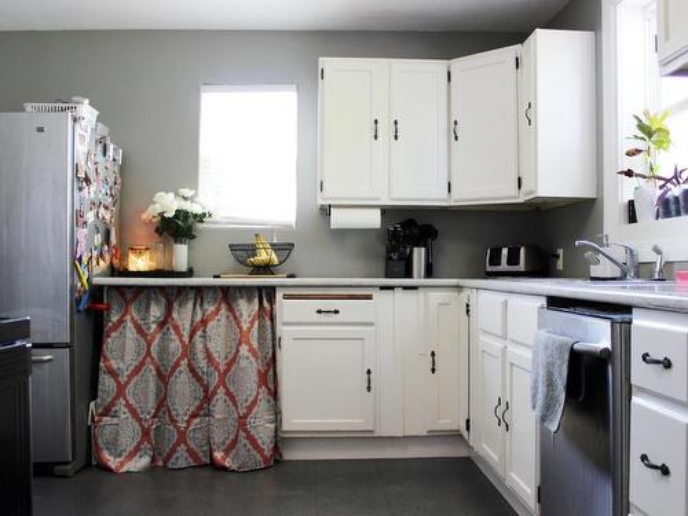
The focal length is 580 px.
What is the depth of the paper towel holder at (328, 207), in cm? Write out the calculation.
Opposite edges: (319, 210), (384, 210)
Actual size ≈ 38.5 cm
Apparent size = 384 - 319 = 65 px
Depth = focal length * actual size / apparent size = 580 * 38.5 / 65 = 343.5 cm
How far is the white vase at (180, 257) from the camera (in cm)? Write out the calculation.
Opposite edges: (180, 243), (179, 271)
Actual size ≈ 16.7 cm
Apparent size = sqrt((180 - 179)^2 + (271 - 243)^2) = 28 px
Depth = focal length * actual size / apparent size = 580 * 16.7 / 28 = 345.9 cm
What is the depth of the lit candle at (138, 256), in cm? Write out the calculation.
Opposite edges: (138, 245), (138, 271)
Actual size ≈ 15.3 cm
Apparent size = 271 - 245 = 26 px
Depth = focal length * actual size / apparent size = 580 * 15.3 / 26 = 341.3 cm
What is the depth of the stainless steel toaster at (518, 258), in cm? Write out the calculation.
Opposite edges: (485, 260), (545, 260)
Actual size ≈ 33.7 cm
Apparent size = 545 - 485 = 60 px
Depth = focal length * actual size / apparent size = 580 * 33.7 / 60 = 325.8 cm
